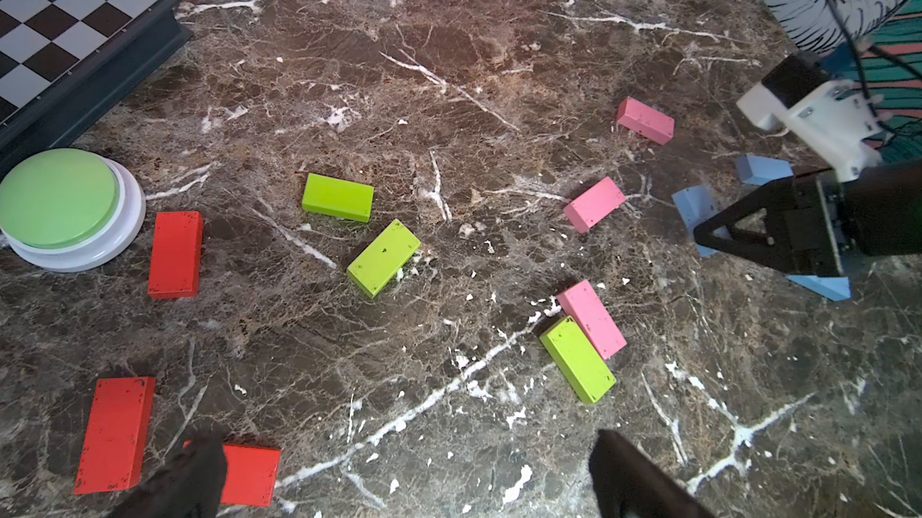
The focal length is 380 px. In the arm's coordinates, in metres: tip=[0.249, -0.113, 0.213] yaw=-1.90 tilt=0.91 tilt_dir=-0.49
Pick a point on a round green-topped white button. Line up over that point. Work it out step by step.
Round green-topped white button: pixel (58, 202)
Spot straight below the gripper: (348, 431)
Offset right in the image ≈ -0.210 m
Offset up in the image ≈ 0.135 m
Image right, in the arm's axes = (cos(yaw), sin(yaw)) = (cos(-1.90), sin(-1.90)) = (-0.323, -0.946)
Image up, in the arm's axes = (-sin(yaw), cos(yaw)) = (0.946, -0.323)
Move = offset right × image right + offset up × image up = -0.210 × (-0.323, -0.946) + 0.135 × (0.946, -0.323) = (0.196, 0.155) m
Goal = tip + move = (0.249, -0.113) + (0.196, 0.155) = (0.445, 0.042) m
Length of the move = √(0.196² + 0.155²) = 0.250 m
Lined up to begin with (within 0.02 m)? 0.250 ≥ 0.02, so no
